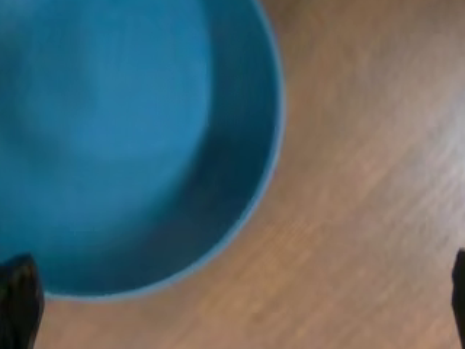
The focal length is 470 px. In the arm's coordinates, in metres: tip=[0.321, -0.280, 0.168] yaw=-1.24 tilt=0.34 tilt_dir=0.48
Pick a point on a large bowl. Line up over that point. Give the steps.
Large bowl: at (80, 114)
Spot straight below the gripper: (251, 149)
Error right in the picture: about -0.099 m
Error up in the picture: about 0.014 m
Picture right, in the arm's axes = (cos(yaw), sin(yaw)) = (cos(-1.24), sin(-1.24)) = (0.325, -0.946)
Picture up, in the arm's axes = (-sin(yaw), cos(yaw)) = (0.946, 0.325)
Move = error right * picture right + error up * picture up = -0.099 * (0.325, -0.946) + 0.014 * (0.946, 0.325) = (-0.019, 0.098) m
Goal = tip + move = (0.321, -0.280) + (-0.019, 0.098) = (0.302, -0.182) m
Length of the move = sqrt((-0.019)^2 + 0.098^2) = 0.100 m
Already lined up (within 0.02 m)? 0.100 >= 0.02, so no
